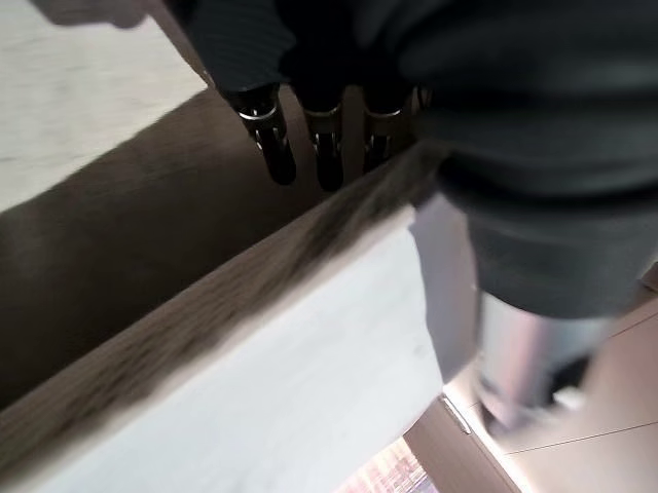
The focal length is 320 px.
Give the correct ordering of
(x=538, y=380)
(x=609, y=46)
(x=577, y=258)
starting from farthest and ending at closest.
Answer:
(x=538, y=380) → (x=577, y=258) → (x=609, y=46)

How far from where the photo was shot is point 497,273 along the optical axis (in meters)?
0.089

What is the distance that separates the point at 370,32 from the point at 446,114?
0.024 m

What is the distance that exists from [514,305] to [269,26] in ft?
0.311

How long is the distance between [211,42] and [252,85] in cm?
1.4

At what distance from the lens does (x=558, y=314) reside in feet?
0.281

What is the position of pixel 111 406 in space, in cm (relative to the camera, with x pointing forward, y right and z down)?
(9.6, -6.7, 4.2)

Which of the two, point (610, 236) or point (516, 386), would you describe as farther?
point (516, 386)

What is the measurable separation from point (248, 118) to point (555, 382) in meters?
0.148

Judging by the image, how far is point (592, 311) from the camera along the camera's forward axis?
0.083 m

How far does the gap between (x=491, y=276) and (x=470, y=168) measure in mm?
32

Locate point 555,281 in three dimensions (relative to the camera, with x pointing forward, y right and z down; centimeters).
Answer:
(8.0, 5.4, 0.4)

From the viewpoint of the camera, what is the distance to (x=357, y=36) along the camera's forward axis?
7.2 cm

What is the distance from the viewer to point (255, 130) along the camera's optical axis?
0.121 meters

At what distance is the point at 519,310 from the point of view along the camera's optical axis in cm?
9.1

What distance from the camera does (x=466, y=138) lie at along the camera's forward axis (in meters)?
0.067

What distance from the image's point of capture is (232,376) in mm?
92

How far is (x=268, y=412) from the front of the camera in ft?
0.392

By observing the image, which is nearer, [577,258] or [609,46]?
[609,46]

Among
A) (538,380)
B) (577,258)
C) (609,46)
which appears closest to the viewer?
(609,46)

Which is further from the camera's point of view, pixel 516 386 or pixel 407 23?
pixel 516 386

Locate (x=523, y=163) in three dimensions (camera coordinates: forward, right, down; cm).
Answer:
(6.3, 3.7, -2.0)
